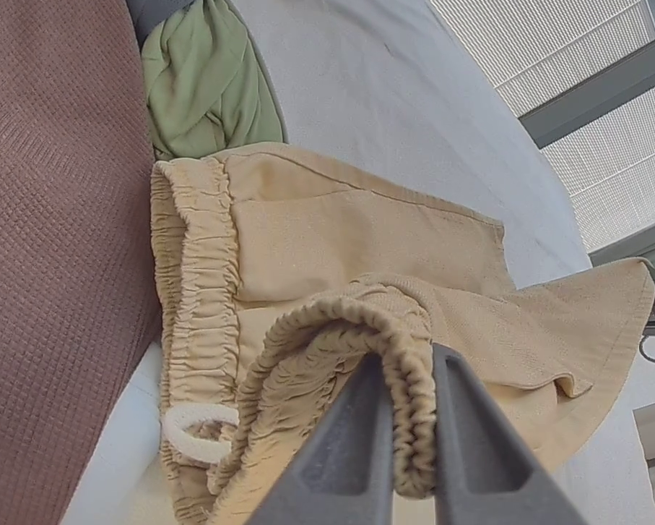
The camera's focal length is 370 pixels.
What is the distance between the camera and pixel 69,87?
A. 11.1 inches
B. 24.0 inches
C. 5.2 inches
D. 51.5 inches
C
distance from camera to pixel 627,470?
A. 38.3 inches
B. 16.5 inches
C. 25.1 inches
C
depth of pixel 317,22
A. 31.2 inches
B. 20.5 inches
C. 8.8 inches
D. 13.5 inches
D
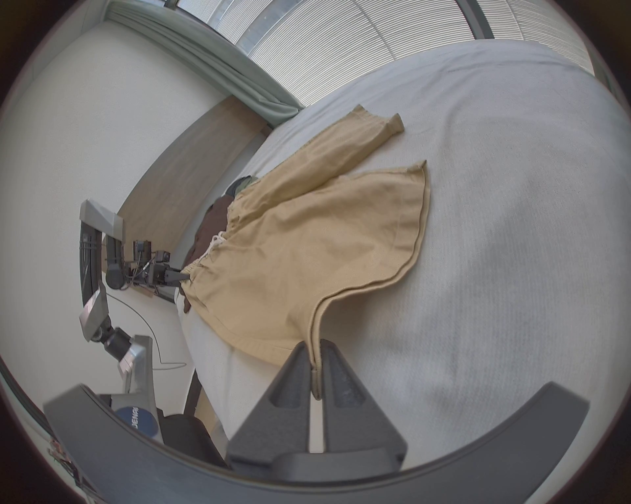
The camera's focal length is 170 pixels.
What is the distance between the camera and pixel 280,218?
A. 9.2 inches
B. 15.9 inches
A
distance from camera to pixel 234,108?
A. 38.0 inches
B. 18.7 inches
A
depth of pixel 184,163
A. 131.3 inches
B. 64.3 inches
C. 31.5 inches
C
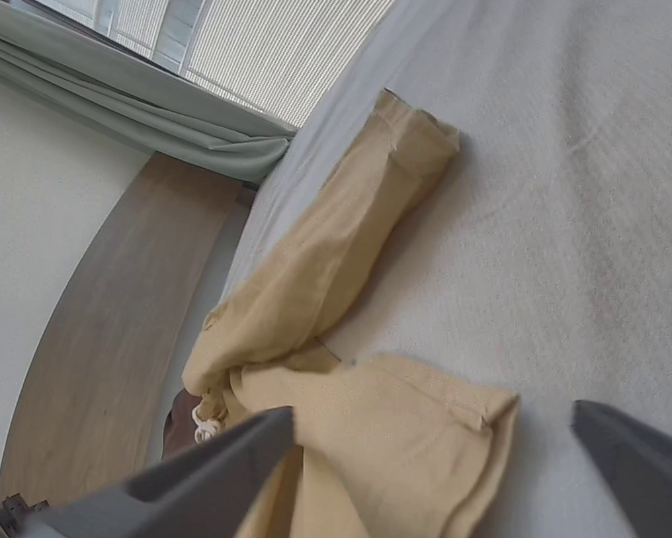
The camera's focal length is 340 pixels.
What is the distance between the camera and pixel 484,165?
A. 11.6 inches
B. 5.5 inches
B
distance from camera to pixel 182,128?
A. 46.5 inches
B. 87.7 inches
C. 24.6 inches
A
depth of pixel 534,66
A. 5.1 inches
B. 2.8 inches
C. 1.5 inches
D. 9.5 inches
A
